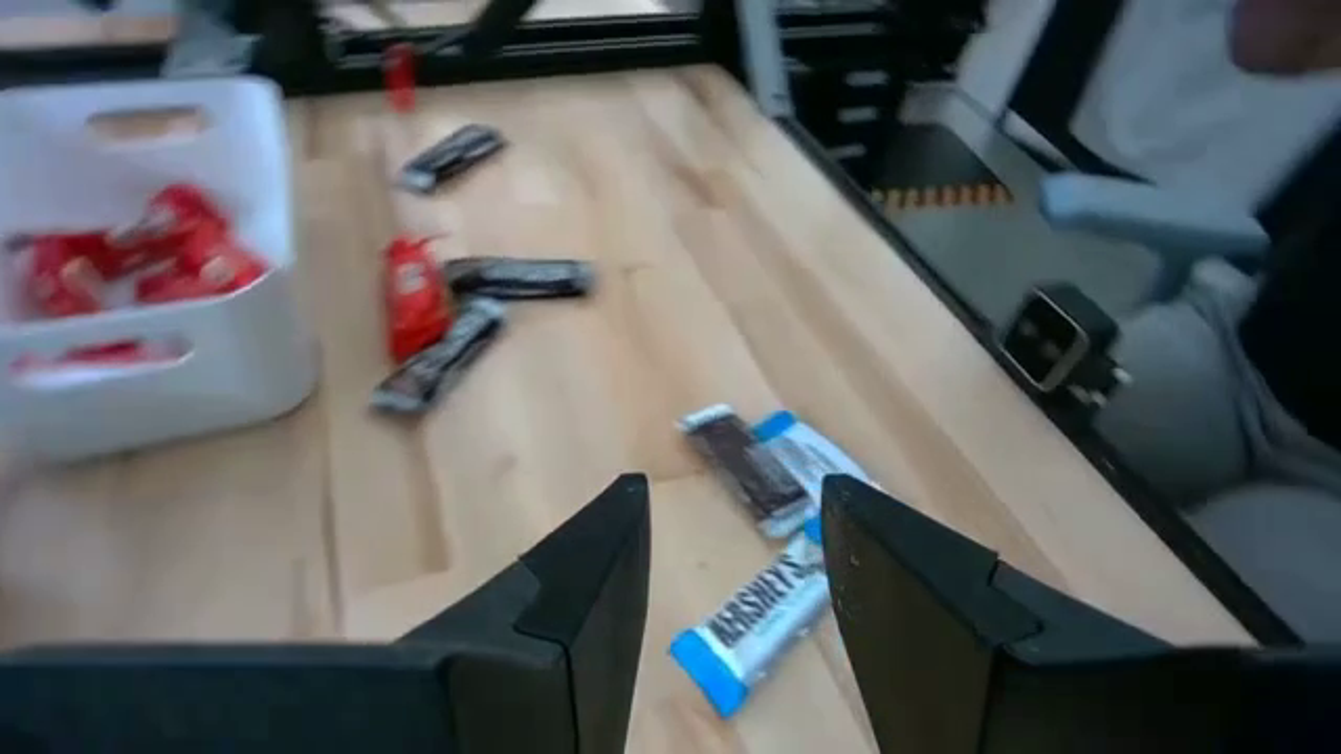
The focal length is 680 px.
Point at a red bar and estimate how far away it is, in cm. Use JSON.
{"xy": [415, 294], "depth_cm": 35.7}
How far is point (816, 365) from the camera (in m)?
0.383
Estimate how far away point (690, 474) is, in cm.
32.5
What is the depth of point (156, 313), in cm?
25.5
